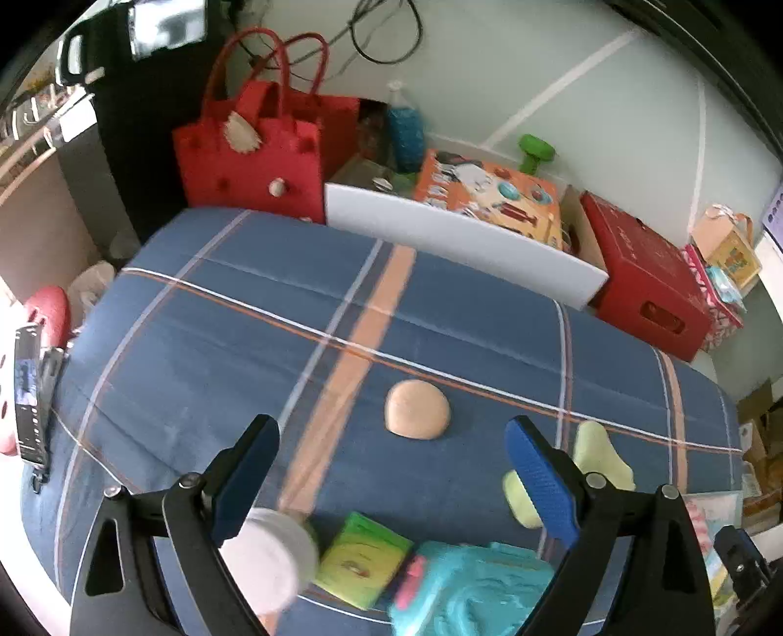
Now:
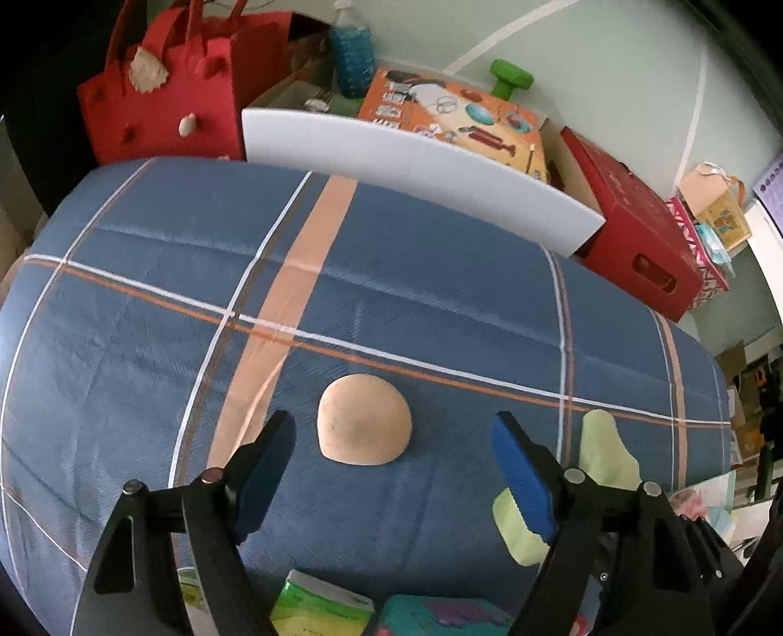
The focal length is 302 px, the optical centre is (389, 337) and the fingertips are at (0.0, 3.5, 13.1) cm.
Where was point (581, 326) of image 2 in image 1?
[581, 360]
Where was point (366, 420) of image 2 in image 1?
[420, 408]
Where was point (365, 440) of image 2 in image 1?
[417, 423]
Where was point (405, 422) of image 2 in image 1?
[446, 415]
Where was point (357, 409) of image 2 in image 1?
[414, 401]
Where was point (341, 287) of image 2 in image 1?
[405, 326]
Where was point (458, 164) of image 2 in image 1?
[489, 238]
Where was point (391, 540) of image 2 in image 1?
[429, 495]
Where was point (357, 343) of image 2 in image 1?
[416, 362]
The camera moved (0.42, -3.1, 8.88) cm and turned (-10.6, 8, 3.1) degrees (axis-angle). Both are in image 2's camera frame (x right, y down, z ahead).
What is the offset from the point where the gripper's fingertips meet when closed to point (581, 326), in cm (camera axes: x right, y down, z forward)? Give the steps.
In image 1: (581, 360)
Lens distortion: too large to triangulate
Estimated depth ≈ 22.9 cm
Right of the camera ≈ 17.0 cm
Down from the camera ≈ -0.9 cm
Offset = (right, down, depth) - fingertips = (17.0, -0.9, 22.9) - (0.0, 3.5, 13.1) = (17.0, -4.4, 9.8) cm
Is that point where the fingertips would close? no
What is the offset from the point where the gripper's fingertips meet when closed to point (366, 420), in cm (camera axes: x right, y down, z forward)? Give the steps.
In image 1: (420, 408)
Lens distortion: small
Without the rotation = (420, 408) rotated by (10.6, -8, -3.1) degrees = (380, 350)
Shift in y = 350 - 420 = -70 px
Pixels from centre = 350 - 337 = 13 px
Depth = (focal length * move down - pixels from centre * move ahead) / shift = (302 * (-3.1) - 13 * 8.88) / (-70) = (-936.2 - 115.44) / (-70) = -1051.64 / (-70) = 15.0 cm
Right of the camera ≈ -1.2 cm
Down from the camera ≈ 4.3 cm
Offset = (right, down, depth) - fingertips = (-1.2, 4.3, 15.0) - (0.0, 3.5, 13.1) = (-1.2, 0.8, 1.9) cm
Is that point where the fingertips would close? no
